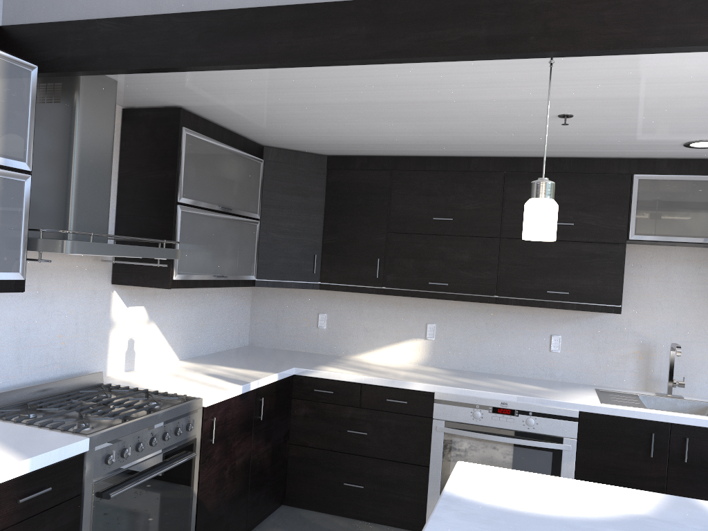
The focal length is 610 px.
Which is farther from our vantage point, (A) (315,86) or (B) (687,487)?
(B) (687,487)

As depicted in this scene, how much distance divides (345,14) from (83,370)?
2129mm

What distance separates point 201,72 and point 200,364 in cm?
187

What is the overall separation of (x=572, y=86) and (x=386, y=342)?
241cm

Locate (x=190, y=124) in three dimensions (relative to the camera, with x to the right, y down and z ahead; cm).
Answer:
(-84, -77, 314)

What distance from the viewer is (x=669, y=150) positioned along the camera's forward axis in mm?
3317

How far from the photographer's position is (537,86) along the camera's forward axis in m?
2.36

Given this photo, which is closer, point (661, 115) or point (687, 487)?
point (661, 115)

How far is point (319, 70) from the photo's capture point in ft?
7.73

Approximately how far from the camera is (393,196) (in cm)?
400

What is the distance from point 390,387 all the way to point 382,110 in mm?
1646

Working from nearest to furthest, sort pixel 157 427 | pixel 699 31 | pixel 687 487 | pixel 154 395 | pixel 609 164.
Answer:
pixel 699 31, pixel 157 427, pixel 154 395, pixel 687 487, pixel 609 164

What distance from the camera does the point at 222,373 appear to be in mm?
3493

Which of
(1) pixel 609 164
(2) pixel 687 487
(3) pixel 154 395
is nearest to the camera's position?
(3) pixel 154 395

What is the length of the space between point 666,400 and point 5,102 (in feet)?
12.0

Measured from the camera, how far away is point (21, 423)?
2244mm

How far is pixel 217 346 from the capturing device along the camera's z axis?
4243 millimetres

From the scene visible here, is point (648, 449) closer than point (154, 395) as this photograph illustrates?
No

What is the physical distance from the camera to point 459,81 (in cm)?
237

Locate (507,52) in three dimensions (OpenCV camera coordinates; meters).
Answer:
(0.45, -0.66, 1.81)

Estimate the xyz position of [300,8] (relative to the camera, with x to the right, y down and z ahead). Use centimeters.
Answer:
(-18, -88, 202)

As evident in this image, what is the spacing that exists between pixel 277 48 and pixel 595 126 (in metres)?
1.66

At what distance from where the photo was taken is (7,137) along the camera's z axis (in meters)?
2.10
